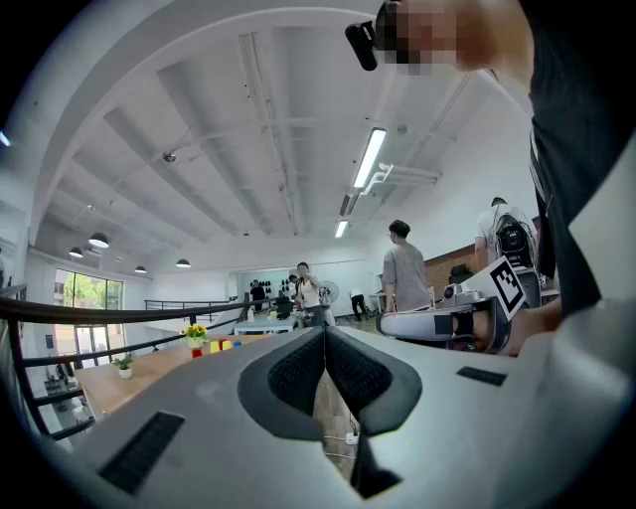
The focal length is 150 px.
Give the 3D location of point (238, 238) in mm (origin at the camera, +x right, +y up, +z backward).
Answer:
(-3350, 663, -5621)

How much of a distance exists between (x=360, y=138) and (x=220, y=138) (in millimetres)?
2394

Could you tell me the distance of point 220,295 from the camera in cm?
506.2

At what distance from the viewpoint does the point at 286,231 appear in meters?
5.924

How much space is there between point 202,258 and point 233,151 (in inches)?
186.56

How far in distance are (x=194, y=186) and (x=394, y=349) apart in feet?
15.221

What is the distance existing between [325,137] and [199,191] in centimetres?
342.4

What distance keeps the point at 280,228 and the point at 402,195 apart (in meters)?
4.319

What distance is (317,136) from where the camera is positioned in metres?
2.083

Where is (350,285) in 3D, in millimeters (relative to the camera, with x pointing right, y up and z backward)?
(1083, -1191, -5559)

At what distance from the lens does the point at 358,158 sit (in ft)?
8.383

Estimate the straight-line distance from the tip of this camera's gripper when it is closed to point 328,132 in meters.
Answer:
2.765

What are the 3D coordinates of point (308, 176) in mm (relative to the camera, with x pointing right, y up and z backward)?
(-283, 1687, -3022)

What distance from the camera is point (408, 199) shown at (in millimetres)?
3342

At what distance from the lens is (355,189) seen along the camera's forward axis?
8.894 ft

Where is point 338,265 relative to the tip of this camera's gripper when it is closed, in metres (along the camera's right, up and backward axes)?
(0.632, -0.390, -5.601)

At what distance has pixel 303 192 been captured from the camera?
355.0 centimetres

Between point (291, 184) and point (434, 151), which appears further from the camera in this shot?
point (291, 184)

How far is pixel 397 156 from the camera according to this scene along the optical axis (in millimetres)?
2299

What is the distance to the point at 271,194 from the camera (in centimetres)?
365.6

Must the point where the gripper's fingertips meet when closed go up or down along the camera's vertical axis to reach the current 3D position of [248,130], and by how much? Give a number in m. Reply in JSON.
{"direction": "up", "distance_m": 2.072}

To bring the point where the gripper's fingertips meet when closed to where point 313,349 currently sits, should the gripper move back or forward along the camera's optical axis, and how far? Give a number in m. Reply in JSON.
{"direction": "back", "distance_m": 0.020}

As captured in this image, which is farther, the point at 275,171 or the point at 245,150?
the point at 275,171

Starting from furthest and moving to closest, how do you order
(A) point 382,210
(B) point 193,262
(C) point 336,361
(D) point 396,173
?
(B) point 193,262 → (A) point 382,210 → (D) point 396,173 → (C) point 336,361

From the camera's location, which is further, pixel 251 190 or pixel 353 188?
pixel 251 190

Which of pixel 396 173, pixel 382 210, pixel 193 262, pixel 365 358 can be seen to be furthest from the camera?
pixel 193 262

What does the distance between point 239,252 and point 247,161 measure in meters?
3.904
